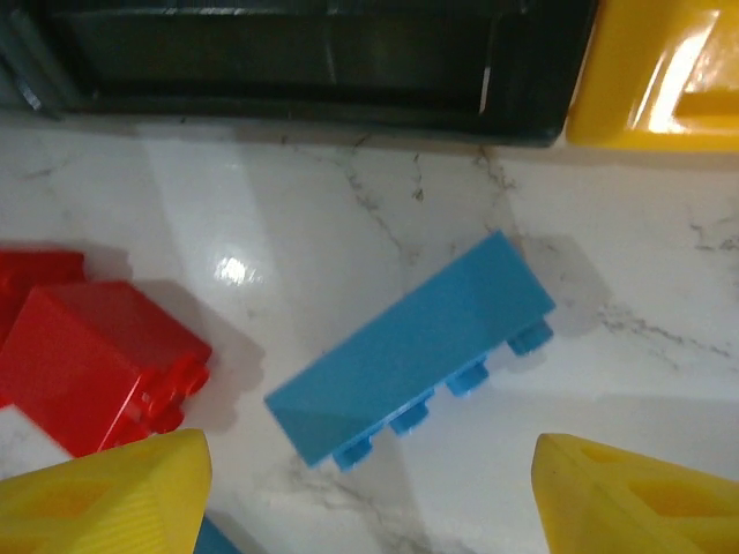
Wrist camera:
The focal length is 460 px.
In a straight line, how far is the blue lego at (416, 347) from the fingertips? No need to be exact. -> Distance is 1 inch.
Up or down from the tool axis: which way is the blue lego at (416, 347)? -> Go up.
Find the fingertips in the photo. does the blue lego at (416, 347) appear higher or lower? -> The blue lego at (416, 347) is higher in the photo.
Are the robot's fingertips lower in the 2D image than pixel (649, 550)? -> No.
